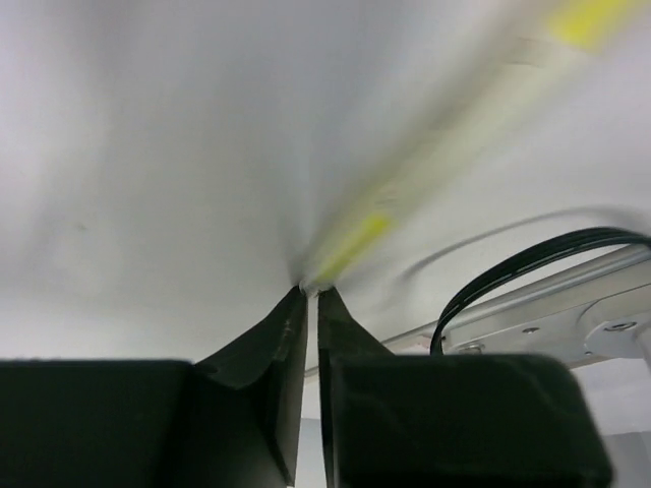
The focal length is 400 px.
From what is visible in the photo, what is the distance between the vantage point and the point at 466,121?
8.1cm

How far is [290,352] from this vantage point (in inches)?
3.80

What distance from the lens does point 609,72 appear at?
0.072 metres

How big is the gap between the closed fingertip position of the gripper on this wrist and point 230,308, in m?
0.037

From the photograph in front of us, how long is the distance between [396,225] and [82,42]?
3.21 inches

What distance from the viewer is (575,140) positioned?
0.087m

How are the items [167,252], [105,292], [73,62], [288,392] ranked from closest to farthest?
[73,62]
[288,392]
[167,252]
[105,292]

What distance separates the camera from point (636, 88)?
0.247 feet

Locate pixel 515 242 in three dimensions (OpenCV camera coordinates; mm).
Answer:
(58, -2, 124)

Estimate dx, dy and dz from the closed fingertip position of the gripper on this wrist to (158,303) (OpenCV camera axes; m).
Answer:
(-0.061, 0.005, 0.006)

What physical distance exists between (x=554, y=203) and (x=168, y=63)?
0.099 m

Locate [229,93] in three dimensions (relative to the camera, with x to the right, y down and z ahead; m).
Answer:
(-0.018, -0.029, 0.074)

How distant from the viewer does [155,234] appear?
11.4 centimetres

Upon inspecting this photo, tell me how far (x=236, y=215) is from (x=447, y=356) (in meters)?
0.081

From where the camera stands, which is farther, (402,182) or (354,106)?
(402,182)

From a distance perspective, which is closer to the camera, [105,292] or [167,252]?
[167,252]

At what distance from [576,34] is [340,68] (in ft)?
0.130

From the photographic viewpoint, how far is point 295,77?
71 mm

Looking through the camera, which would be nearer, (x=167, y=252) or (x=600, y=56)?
(x=600, y=56)

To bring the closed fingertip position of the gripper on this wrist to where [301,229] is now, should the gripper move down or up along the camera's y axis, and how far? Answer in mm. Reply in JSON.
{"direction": "up", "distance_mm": 22}

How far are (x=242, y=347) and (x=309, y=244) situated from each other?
4.2 cm

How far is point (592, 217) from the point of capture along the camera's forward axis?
11.3cm

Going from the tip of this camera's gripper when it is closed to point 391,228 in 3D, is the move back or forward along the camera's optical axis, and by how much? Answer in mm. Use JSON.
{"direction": "back", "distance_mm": 35}

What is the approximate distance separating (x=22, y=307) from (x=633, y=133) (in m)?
0.205

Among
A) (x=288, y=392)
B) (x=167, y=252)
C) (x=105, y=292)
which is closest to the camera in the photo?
(x=288, y=392)

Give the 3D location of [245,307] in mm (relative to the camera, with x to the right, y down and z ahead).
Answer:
(-33, 24, 161)

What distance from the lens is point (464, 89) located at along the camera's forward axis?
0.075m
